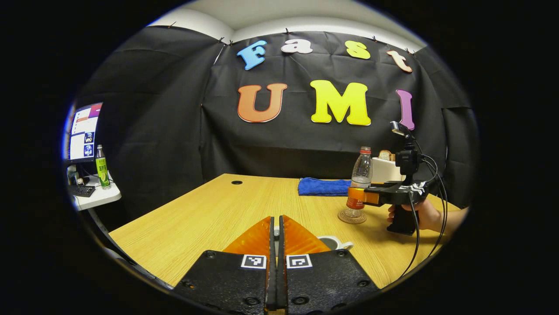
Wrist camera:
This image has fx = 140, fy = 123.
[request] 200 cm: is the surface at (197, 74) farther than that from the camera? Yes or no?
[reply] No
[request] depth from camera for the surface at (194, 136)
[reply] Approx. 74.5 cm
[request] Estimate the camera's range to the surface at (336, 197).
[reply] Approx. 47.2 cm
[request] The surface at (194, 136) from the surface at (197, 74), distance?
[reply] Approx. 51.5 cm
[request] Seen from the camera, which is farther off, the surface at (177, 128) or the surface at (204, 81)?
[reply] The surface at (204, 81)
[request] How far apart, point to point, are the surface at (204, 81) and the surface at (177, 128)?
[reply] Approx. 44.5 cm
